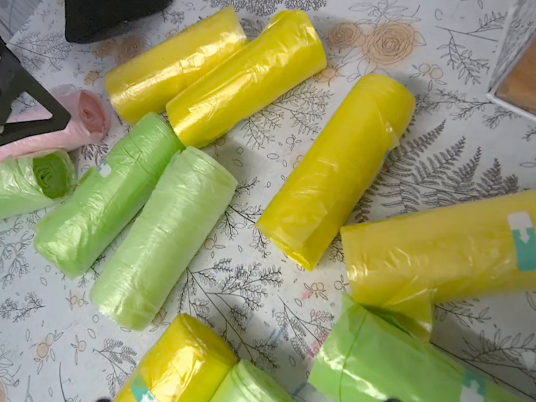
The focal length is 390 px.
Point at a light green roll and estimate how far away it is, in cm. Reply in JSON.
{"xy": [195, 188], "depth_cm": 29.3}
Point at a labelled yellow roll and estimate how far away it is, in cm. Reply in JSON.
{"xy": [308, 210], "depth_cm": 25.4}
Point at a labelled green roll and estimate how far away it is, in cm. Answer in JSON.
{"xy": [25, 184], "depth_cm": 36.1}
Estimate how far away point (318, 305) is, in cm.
27.5
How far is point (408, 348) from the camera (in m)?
0.21
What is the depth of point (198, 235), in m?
0.30
